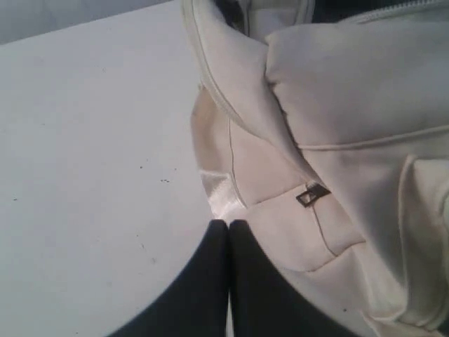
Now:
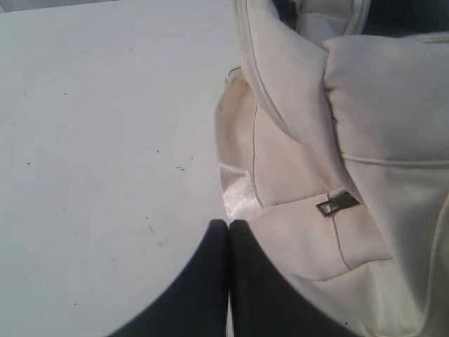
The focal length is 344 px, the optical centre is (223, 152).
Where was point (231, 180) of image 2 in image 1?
[214, 185]
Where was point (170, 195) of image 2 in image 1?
[156, 210]
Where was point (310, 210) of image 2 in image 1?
[291, 202]
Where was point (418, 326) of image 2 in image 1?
[403, 301]
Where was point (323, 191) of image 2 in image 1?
[301, 182]
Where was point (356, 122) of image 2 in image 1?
[303, 112]
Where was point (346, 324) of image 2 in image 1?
[344, 310]
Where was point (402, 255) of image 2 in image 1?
[372, 235]
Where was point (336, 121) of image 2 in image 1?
[285, 113]
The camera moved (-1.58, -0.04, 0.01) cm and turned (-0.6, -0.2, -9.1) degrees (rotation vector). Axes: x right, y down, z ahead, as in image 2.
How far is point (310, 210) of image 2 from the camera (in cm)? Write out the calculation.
Same point in image 1: (291, 202)
Lens distortion: small
Without the rotation = (291, 202) rotated by (0.6, 0.2, 9.1) degrees = (284, 209)
Parallax in x = 284 - 310 = -26 px
Pixels from centre = 284 - 223 = 61 px
Depth = (focal length × move right - pixels from centre × move ahead) / parallax = (344 × (-1.58) - 61 × 0.01) / (-26) = (-543.52 - 0.61) / (-26) = -544.13 / (-26) = 20.9 cm
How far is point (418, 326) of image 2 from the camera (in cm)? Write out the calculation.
Same point in image 1: (403, 301)
Lens distortion: small
Without the rotation = (403, 301) rotated by (0.6, 0.2, 9.1) degrees = (378, 324)
Parallax in x = 378 - 418 = -40 px
Pixels from centre = 378 - 223 = 155 px
Depth = (focal length × move right - pixels from centre × move ahead) / parallax = (344 × (-1.58) - 155 × 0.01) / (-40) = (-543.52 - 1.55) / (-40) = -545.07 / (-40) = 13.6 cm
